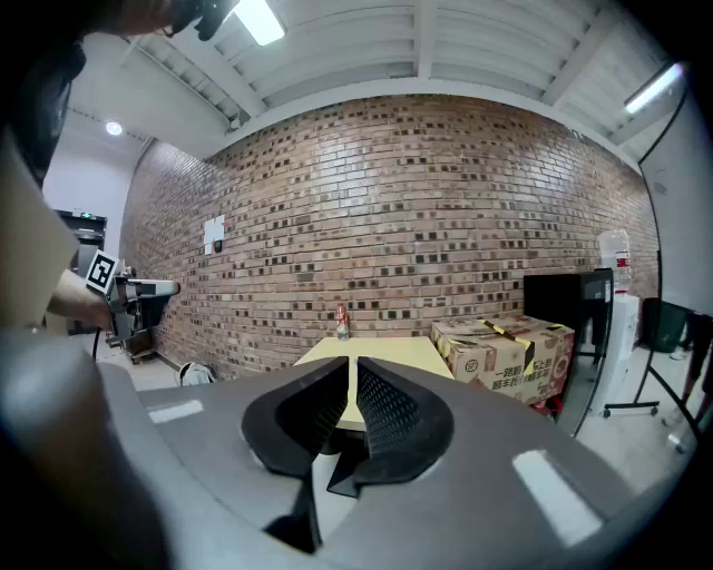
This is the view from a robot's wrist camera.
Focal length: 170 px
Give an estimate of the distance between the distant wooden table @ (392, 347) and the spot at (322, 224). -> 753 mm
Who's closer to the camera, the distant wooden table @ (392, 347) or the spot at (315, 214)? -> The distant wooden table @ (392, 347)
Is the spot at (392, 375) nearer to the camera than the spot at (311, 256), or the other way round? -> The spot at (392, 375)
Which is farther out, the spot at (407, 410) or the spot at (462, 355)? -> The spot at (462, 355)
Depth to the spot at (505, 245), please. -> 734 mm
Camera distance of the spot at (322, 224)? -> 927 mm
Checking: how far is the spot at (462, 355) from the spot at (311, 256)? -> 857 mm
